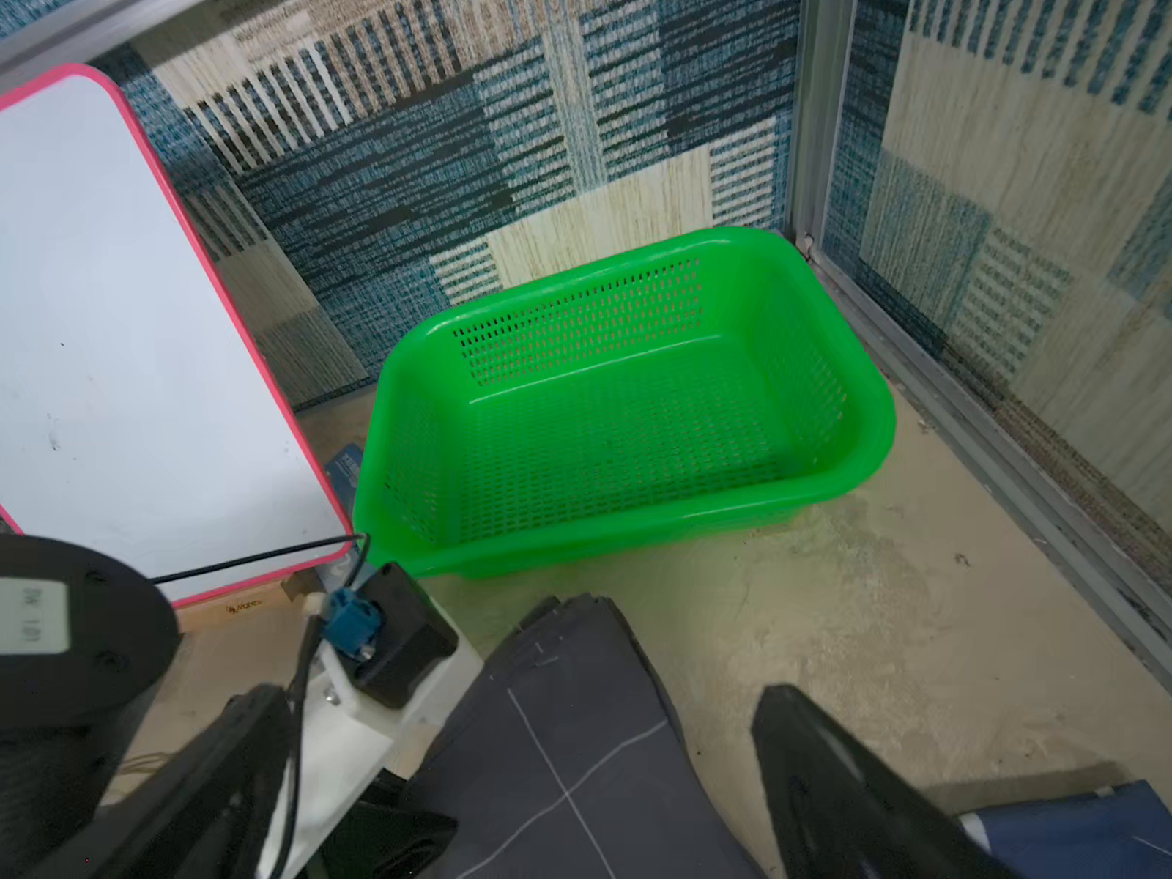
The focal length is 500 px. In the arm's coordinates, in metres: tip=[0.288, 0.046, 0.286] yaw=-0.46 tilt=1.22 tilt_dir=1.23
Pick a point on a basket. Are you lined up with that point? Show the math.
Basket: pixel (659, 395)
Spot straight below the gripper: (662, 849)
Gap right in the picture ≈ 0.057 m
Gap up in the picture ≈ 0.326 m
Picture right, in the arm's axes = (cos(yaw), sin(yaw)) = (cos(-0.46), sin(-0.46)) = (0.896, -0.444)
Picture up, in the arm's axes = (-sin(yaw), cos(yaw)) = (0.444, 0.896)
Move = gap right × picture right + gap up × picture up = 0.057 × (0.896, -0.444) + 0.326 × (0.444, 0.896) = (0.196, 0.267) m
Target = tip + move = (0.288, 0.046) + (0.196, 0.267) = (0.484, 0.313) m
Length of the move = √(0.196² + 0.267²) = 0.331 m
Lined up (within 0.02 m)? 0.331 ≥ 0.02, so no
